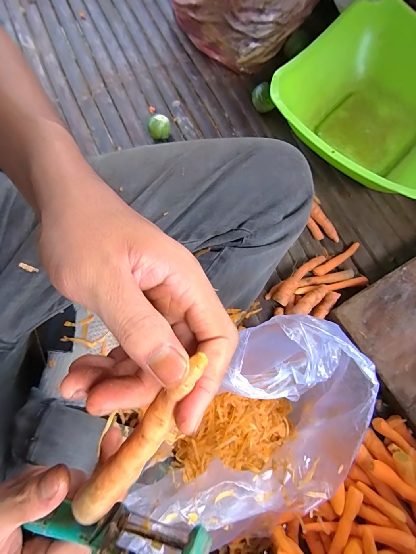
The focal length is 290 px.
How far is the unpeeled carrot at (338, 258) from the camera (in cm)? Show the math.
Opposite edges: (314, 275), (359, 245)
True size ≈ 8.0 cm
Apparent size = √((359 − 314)² + (275 − 245)²) = 54 px
Distance = focal length × true size ÷ apparent size = 290 × 8.0 ÷ 54 = 43.0 cm
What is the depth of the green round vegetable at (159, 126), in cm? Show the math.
Opposite edges: (159, 113), (159, 141)
True size ≈ 4.7 cm
Apparent size = 141 − 113 = 28 px
Distance = focal length × true size ÷ apparent size = 290 × 4.7 ÷ 28 = 48.7 cm
